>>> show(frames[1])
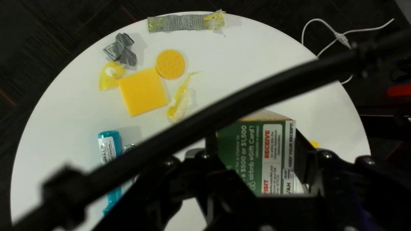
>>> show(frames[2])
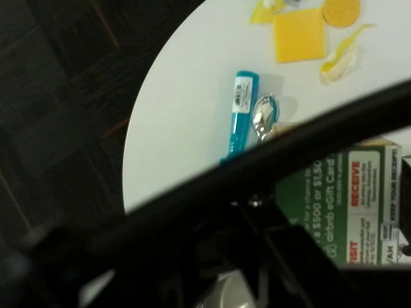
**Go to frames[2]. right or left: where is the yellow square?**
Right

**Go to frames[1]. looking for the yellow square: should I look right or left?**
Left

